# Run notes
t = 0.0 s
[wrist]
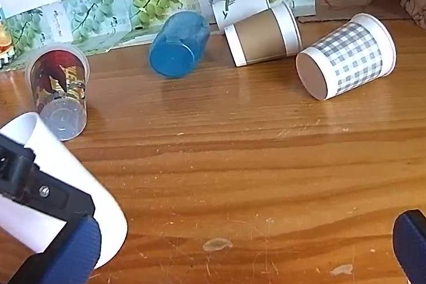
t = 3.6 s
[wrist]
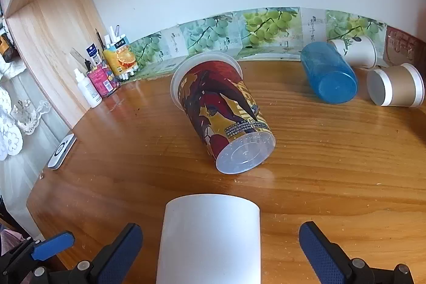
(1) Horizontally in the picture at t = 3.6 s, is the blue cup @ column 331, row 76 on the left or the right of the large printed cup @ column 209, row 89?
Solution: right
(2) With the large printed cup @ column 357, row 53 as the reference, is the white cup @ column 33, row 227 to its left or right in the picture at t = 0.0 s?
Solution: left
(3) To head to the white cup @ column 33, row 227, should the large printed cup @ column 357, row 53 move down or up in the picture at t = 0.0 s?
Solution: down
